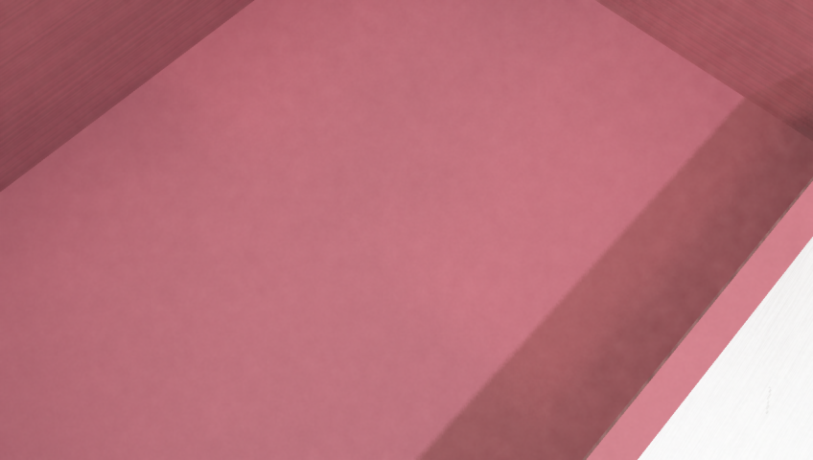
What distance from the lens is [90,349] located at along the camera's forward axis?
8.61 inches

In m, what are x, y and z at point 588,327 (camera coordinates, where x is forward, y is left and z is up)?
(0.223, -0.047, -0.025)

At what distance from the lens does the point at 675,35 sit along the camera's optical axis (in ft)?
0.85

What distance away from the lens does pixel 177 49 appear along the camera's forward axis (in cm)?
26.0

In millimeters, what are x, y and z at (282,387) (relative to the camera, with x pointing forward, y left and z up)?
(215, 31, -40)

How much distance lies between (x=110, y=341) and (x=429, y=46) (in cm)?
12.8

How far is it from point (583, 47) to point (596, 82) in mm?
14

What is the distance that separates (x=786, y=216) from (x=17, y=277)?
0.618 feet

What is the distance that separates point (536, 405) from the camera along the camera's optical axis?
21.3 cm

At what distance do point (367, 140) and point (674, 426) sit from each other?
0.11 meters

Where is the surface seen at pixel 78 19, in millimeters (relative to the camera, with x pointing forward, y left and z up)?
(222, 85, 55)

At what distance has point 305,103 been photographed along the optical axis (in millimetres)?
255

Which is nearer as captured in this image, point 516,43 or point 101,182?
point 101,182

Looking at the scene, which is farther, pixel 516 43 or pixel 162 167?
pixel 516 43

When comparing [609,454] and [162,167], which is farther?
[162,167]

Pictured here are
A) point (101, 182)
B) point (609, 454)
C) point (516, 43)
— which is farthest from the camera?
point (516, 43)

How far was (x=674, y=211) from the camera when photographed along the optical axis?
0.24 metres

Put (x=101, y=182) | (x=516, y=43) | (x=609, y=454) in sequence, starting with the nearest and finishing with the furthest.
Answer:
(x=609, y=454), (x=101, y=182), (x=516, y=43)

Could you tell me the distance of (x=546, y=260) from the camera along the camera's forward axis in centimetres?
23.2

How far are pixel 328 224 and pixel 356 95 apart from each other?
0.04m

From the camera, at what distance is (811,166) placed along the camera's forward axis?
24.6 centimetres

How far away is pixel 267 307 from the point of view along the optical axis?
0.23m

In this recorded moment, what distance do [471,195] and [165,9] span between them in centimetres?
10.2
